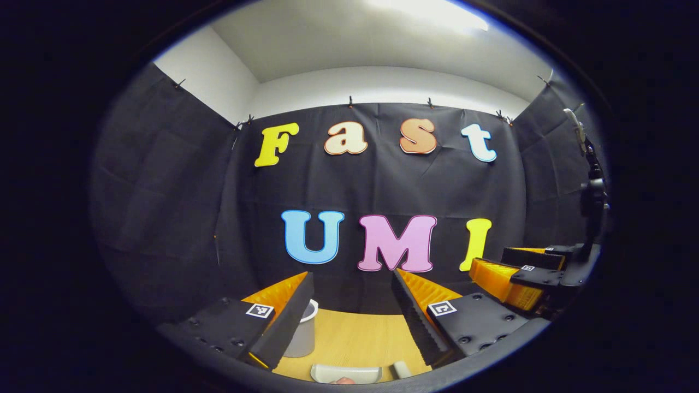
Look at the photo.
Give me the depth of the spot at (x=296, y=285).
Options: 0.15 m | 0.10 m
0.10 m

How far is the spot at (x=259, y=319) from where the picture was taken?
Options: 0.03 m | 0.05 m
0.05 m

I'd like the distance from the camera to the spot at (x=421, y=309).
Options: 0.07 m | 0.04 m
0.07 m

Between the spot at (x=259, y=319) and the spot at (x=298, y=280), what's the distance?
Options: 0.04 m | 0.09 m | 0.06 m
0.06 m

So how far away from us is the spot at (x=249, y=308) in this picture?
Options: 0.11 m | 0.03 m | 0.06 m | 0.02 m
0.06 m

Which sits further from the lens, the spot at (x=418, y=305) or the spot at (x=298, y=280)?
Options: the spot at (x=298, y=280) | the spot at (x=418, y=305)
the spot at (x=298, y=280)

